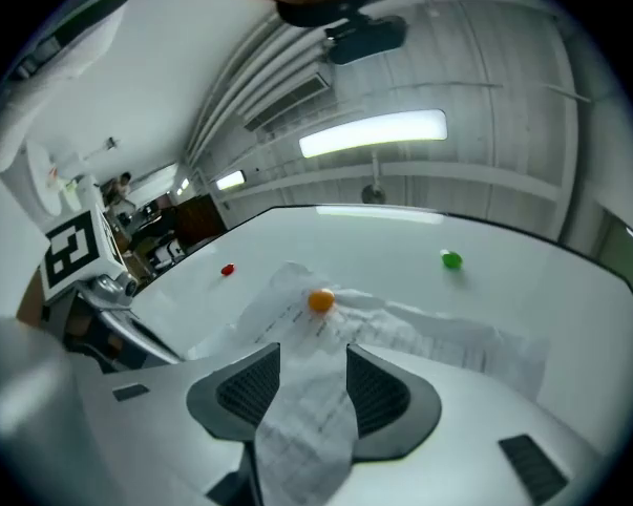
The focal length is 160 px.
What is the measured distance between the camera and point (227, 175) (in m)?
2.527

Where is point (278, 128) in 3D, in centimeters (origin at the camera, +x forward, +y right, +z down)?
(160.9, -44.4, -149.7)

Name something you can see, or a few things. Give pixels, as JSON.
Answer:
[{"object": "paper", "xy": [315, 336]}]

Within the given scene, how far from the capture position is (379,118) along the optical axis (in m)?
0.890

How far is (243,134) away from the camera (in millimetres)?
1952

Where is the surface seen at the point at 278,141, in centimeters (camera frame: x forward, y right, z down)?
(174.8, -46.8, -141.3)

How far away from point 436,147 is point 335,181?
3.466ft

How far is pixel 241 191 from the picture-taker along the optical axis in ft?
8.707

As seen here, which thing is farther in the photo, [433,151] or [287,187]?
[287,187]

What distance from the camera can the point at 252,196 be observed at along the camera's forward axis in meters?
2.645

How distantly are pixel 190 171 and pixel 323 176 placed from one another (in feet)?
12.573

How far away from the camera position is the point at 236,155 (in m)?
2.279

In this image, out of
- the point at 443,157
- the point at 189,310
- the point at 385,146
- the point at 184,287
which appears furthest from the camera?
the point at 385,146

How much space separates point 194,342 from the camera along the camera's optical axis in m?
0.151

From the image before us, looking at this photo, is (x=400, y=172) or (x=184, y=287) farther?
(x=400, y=172)

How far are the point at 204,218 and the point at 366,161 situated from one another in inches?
143.02

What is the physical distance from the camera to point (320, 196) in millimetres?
1955

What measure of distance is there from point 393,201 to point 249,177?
7.278ft
